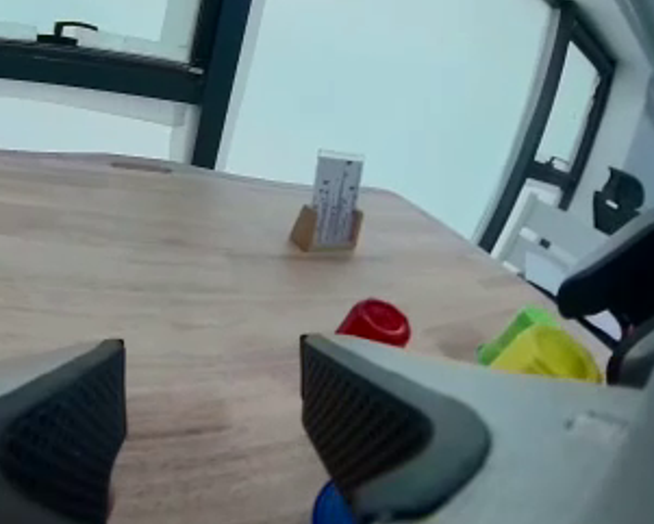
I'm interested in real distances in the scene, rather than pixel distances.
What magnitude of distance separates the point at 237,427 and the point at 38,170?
1.584 ft

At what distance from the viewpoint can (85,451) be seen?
65 mm

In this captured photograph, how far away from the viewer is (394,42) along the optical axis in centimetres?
102.5

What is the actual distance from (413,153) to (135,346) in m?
1.325

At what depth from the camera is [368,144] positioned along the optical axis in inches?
47.52

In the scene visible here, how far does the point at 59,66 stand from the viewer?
51.9 cm

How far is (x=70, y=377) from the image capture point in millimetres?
59

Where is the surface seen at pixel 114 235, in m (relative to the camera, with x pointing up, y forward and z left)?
(0.021, 0.336, 0.248)

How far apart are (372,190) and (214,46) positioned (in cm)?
55.5

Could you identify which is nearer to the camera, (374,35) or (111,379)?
(111,379)

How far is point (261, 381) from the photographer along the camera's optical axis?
27.4 cm

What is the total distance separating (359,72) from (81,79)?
88.2 centimetres

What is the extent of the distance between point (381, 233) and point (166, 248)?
0.402 meters

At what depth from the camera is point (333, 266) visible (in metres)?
0.475

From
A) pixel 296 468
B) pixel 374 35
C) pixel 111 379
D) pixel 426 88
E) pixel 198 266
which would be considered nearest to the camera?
pixel 111 379

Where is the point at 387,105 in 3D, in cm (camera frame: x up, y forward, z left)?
(55.0, 115.3, -24.9)

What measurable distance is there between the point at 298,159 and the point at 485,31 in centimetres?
101.0

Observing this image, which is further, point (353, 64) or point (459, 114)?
point (459, 114)

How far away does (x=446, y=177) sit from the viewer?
154.4 centimetres

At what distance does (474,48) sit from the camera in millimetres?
1231

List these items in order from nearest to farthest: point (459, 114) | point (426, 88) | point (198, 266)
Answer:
point (198, 266)
point (426, 88)
point (459, 114)

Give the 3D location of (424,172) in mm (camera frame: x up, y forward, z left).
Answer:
(365, 1447, -434)

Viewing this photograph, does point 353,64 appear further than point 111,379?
Yes
